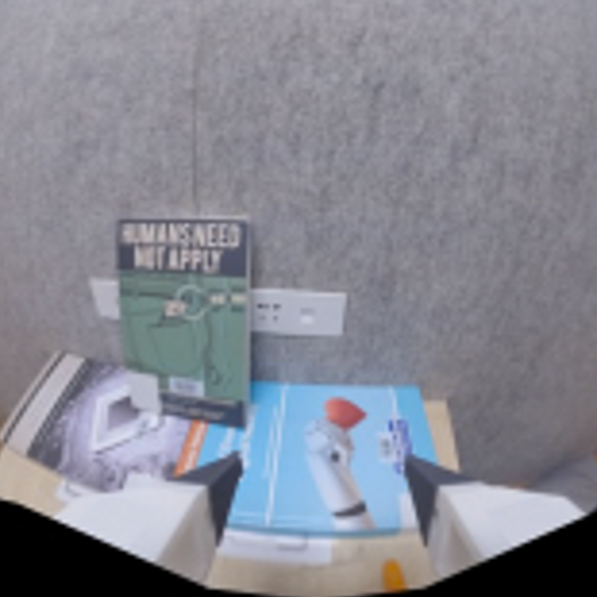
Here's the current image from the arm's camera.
Q1. I need to know which of pixel x=533, y=460 and the book near x=182, y=321 is farther from the camera. Return JSON.
A1. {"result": "pixel x=533, y=460"}

Q2. From the camera, how far is the magazine near x=86, y=414 (millimetres)? Return JSON.
A2. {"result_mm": 325}

Q3. What's the z-distance of pixel x=129, y=171 from the camera (millimetres)? Return JSON.
A3. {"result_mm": 285}

Q4. Camera-to-pixel x=591, y=267 range (millimetres)? Return JSON.
A4. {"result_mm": 290}

Q5. Distance of the book near x=182, y=321 relative to the booklet near x=337, y=444 (millimetres)? Return JSON.
A5. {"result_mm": 194}

Q6. Camera-to-booklet near x=337, y=444 range (millimetres)? Return JSON.
A6. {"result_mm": 315}

Q7. Please report the distance between the lens and the wall socket near x=298, y=313. (in millimetres) Return JSON.
A7. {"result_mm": 344}

